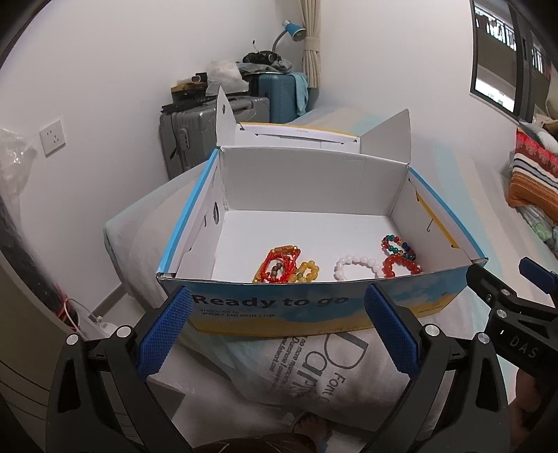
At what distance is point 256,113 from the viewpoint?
0.835m

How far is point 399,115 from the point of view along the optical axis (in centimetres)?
34.7

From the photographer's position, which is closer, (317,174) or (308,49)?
(317,174)

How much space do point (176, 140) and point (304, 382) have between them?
2.645ft

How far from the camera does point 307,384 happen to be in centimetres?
20.6

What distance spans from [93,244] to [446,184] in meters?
1.373

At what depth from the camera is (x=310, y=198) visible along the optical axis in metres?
0.371

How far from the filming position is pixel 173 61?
0.610 m

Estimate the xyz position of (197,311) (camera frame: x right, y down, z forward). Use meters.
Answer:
(-0.070, 0.073, 0.170)

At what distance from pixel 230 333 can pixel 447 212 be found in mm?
327

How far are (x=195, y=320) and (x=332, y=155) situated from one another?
29.9 centimetres

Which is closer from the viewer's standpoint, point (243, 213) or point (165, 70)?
point (243, 213)

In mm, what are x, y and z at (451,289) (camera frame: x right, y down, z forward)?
(207, 72, 186)

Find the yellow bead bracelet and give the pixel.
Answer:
[309,272]

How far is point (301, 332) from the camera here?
217 mm

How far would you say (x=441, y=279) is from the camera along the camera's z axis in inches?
6.46

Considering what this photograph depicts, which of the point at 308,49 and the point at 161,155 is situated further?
the point at 308,49

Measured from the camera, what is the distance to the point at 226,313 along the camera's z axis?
172 mm
